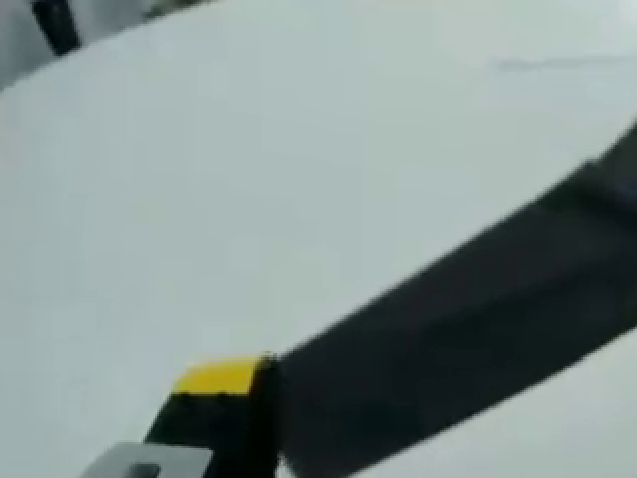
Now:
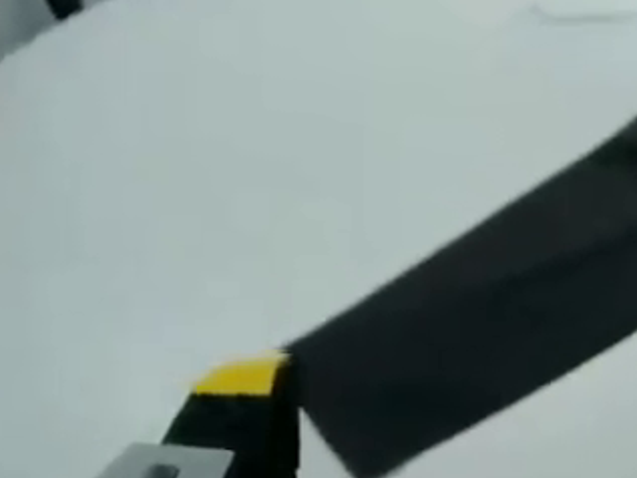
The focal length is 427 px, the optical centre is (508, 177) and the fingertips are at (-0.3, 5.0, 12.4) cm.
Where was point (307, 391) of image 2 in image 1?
[286, 402]
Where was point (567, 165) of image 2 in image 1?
[520, 207]
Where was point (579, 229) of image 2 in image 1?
[522, 271]
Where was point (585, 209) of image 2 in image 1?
[529, 253]
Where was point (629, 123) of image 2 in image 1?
[578, 169]
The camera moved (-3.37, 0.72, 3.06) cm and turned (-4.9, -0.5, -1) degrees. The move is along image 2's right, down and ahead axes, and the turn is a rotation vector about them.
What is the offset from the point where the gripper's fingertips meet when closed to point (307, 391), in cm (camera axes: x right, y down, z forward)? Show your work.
In image 1: (286, 402)
Lens distortion: too large to triangulate
Estimated depth ≈ 18.8 cm
Right of the camera ≈ -10.7 cm
Down from the camera ≈ 11.4 cm
Offset = (right, down, depth) - fingertips = (-10.7, 11.4, 18.8) - (-0.3, 5.0, 12.4) = (-10.4, 6.4, 6.4) cm
Between the fingers? no
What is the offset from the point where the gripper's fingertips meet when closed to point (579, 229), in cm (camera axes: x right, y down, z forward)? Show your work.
In image 1: (522, 271)
Lens distortion: small
Without the rotation = (522, 271) rotated by (4.9, 0.5, 1) degrees = (524, 234)
Parallax in x = 524 - 579 = -55 px
Pixels from centre = 524 - 508 = 16 px
Depth = (focal length × move right - pixels from centre × move ahead) / parallax = (427 × (-3.37) - 16 × 3.06) / (-55) = (-1438.99 - 48.96) / (-55) = -1487.95 / (-55) = 27.1 cm
Right of the camera = (x - centre x) × depth / focal length = (579 - 508) × 27.1 / 427 = 4.5 cm
Down from the camera = (y - centre y) × depth / focal length = (229 - 177) × 27.1 / 427 = 3.3 cm
Offset = (right, down, depth) - fingertips = (4.5, 3.3, 27.1) - (-0.3, 5.0, 12.4) = (4.8, -1.7, 14.7) cm
Between the fingers? no
